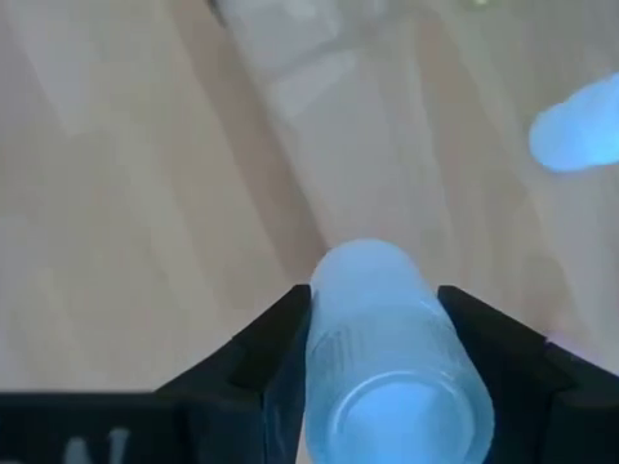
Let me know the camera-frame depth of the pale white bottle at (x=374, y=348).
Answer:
7.1 cm
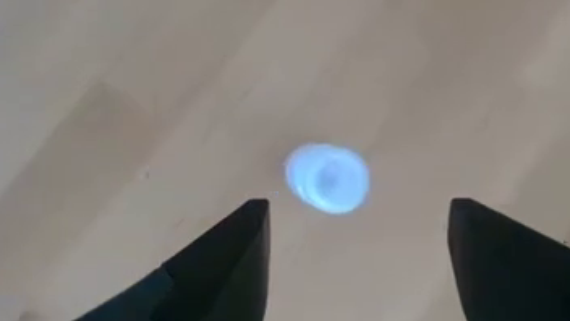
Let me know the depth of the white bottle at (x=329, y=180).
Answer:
28.4 cm
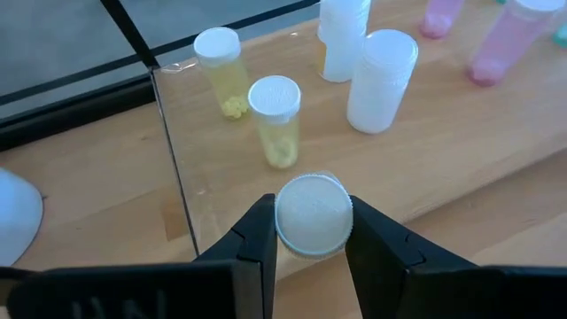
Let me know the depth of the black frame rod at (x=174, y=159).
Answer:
20.3 cm
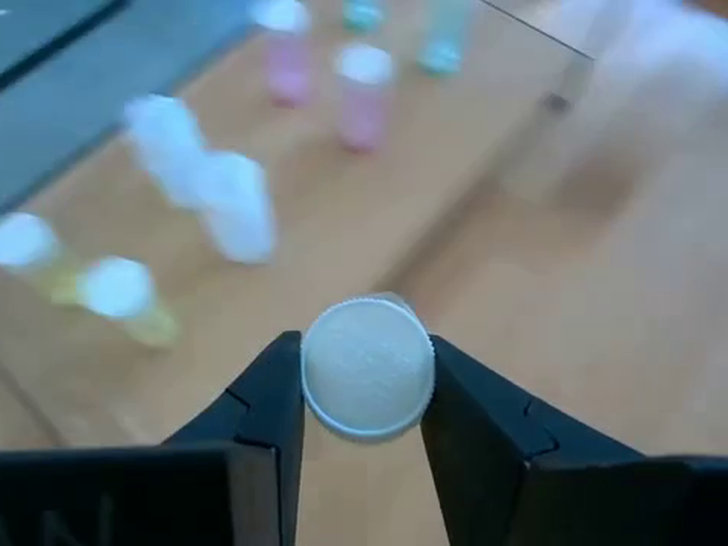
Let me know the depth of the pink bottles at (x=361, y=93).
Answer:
26.5 cm
